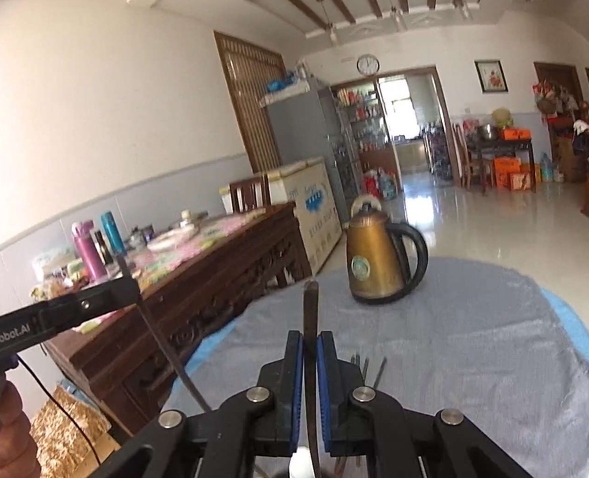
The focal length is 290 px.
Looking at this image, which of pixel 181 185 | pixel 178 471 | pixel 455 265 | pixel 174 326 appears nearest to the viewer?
pixel 178 471

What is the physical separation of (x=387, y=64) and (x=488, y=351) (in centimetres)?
476.2

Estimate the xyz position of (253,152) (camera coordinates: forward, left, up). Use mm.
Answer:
(2839, 429, 906)

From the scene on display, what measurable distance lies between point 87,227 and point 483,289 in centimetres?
114.2

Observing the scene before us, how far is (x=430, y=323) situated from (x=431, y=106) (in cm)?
476.6

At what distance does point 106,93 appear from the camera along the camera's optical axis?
4.453 feet

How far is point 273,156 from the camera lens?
3165mm

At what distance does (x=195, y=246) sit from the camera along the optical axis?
848 millimetres

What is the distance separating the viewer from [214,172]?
2.295m

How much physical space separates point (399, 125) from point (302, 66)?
2414 mm

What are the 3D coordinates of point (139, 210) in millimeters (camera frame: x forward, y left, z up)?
(1591, 975, 197)

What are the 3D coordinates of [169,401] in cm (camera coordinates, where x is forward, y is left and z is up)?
(47.2, 26.3, -32.7)

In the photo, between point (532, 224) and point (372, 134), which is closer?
point (532, 224)

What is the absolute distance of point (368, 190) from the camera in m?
4.325

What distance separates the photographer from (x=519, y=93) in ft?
9.992

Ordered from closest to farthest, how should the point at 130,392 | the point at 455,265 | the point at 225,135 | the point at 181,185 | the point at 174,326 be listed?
1. the point at 130,392
2. the point at 174,326
3. the point at 455,265
4. the point at 181,185
5. the point at 225,135

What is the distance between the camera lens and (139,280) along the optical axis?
673mm

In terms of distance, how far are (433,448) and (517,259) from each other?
2315mm

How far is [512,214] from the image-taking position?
2438mm

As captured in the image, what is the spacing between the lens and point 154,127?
5.696 feet

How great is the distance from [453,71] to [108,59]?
4549 mm

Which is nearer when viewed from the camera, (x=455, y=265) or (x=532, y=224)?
(x=455, y=265)

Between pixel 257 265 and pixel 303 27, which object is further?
pixel 303 27
